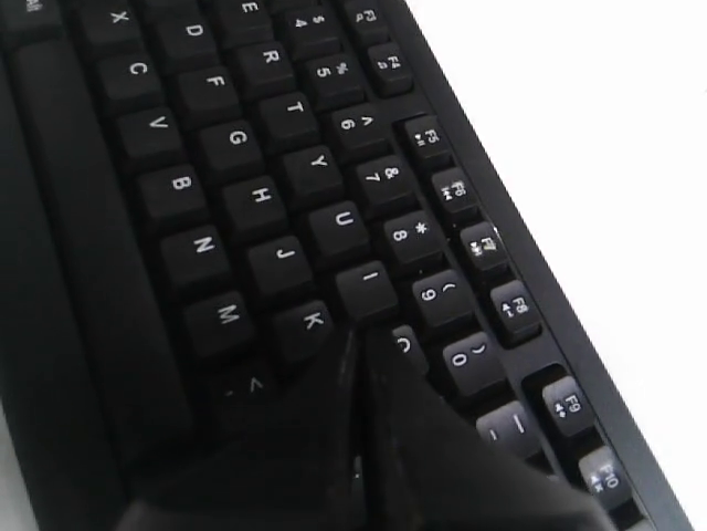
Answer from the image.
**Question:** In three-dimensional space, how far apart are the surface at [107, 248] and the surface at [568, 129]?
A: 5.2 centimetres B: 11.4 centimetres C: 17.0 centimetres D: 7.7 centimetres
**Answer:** C

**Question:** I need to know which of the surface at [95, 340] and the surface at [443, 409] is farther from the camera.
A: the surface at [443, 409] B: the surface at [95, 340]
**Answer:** B

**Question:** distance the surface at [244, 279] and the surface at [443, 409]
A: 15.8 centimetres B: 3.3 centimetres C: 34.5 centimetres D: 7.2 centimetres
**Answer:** D

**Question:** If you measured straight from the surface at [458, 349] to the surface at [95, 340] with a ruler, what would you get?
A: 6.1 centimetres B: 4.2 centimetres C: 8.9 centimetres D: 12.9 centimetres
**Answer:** C

